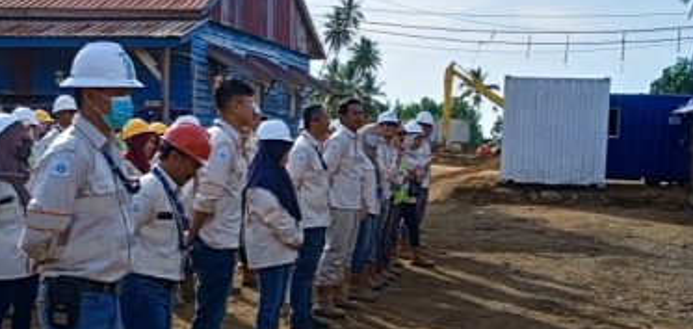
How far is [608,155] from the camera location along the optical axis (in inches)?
1076

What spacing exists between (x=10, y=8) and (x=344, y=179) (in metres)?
12.2

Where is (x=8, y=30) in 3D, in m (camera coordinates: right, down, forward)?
(-5.93, -2.35, 17.71)

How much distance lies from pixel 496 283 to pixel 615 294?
4.14 feet

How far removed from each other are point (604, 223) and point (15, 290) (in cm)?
1416

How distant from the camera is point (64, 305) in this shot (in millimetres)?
3570

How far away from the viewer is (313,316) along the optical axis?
8.22 metres

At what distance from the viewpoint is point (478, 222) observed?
18.7m

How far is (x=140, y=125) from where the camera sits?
5.72m

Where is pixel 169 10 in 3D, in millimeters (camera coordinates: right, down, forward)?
(-3192, -2787, 18409)

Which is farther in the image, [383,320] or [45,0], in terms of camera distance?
[45,0]

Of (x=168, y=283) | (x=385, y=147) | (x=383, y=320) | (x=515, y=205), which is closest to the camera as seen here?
(x=168, y=283)

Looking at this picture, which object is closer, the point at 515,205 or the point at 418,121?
the point at 418,121

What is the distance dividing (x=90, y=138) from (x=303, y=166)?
405 centimetres

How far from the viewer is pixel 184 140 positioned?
188 inches

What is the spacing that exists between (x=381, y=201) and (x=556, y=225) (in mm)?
8542

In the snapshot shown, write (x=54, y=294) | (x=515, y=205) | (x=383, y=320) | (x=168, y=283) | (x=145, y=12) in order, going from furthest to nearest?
(x=515, y=205) → (x=145, y=12) → (x=383, y=320) → (x=168, y=283) → (x=54, y=294)

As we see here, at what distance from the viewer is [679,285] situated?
11.6m

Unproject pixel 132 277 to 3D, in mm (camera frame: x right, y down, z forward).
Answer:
(-1003, 532, 4739)

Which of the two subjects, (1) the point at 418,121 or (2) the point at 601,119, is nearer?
(1) the point at 418,121

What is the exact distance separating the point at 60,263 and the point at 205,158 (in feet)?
4.37

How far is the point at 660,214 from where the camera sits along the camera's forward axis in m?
21.0

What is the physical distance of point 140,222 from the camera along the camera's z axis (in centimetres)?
472
